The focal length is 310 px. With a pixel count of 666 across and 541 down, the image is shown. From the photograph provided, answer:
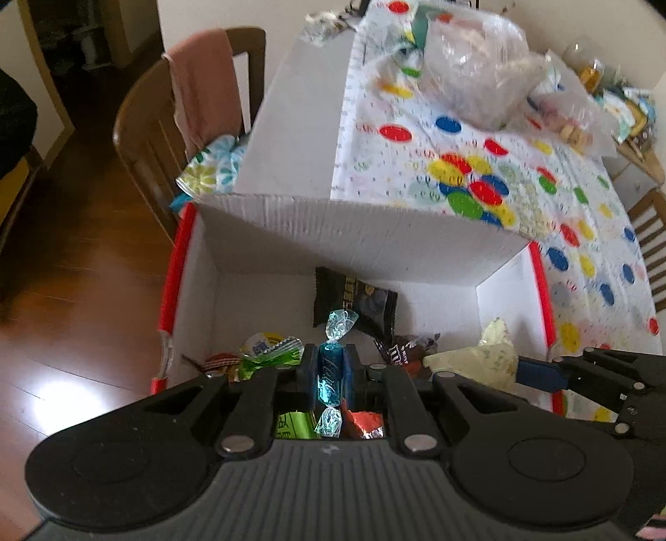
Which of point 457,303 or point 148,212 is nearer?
point 457,303

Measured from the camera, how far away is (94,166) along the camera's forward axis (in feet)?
3.910

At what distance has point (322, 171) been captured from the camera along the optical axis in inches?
14.03

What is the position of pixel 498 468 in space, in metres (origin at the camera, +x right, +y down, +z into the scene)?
(0.033, 0.037, 0.046)

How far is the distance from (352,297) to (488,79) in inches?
15.67

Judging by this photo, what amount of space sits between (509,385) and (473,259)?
5.16 inches

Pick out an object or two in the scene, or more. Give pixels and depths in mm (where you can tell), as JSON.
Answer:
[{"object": "blue foil-wrapped twist candy", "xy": [332, 371], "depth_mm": 130}, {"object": "green crinkly wrapper", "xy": [271, 358]}, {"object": "pale yellow paper-wrapped snack", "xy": [479, 354], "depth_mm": 167}]

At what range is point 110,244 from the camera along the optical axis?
1046mm

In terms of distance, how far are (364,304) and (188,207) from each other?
15.7 cm

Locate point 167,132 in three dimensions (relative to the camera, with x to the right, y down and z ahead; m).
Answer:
(-0.312, -0.279, 0.494)

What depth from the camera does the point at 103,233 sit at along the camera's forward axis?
3.476 ft

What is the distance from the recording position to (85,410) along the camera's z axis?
0.799 m

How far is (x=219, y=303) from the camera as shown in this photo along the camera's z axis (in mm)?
273

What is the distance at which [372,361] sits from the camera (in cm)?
27.2

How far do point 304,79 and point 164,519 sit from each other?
54.6 cm

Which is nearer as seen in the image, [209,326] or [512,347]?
[512,347]

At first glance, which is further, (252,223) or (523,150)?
(523,150)

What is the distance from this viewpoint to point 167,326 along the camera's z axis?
161 millimetres
